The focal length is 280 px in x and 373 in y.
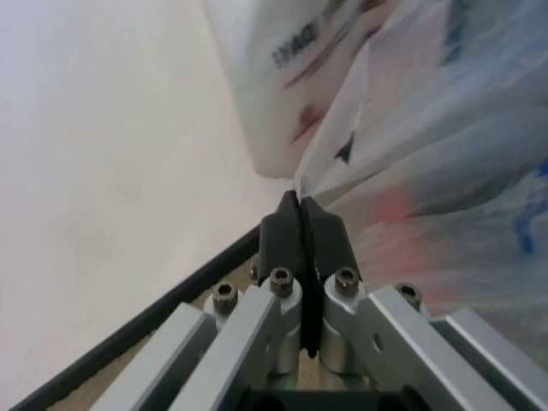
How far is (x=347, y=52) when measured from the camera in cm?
33.6

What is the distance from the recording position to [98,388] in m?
0.513

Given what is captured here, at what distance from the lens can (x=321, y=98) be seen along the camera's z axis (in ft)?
1.079
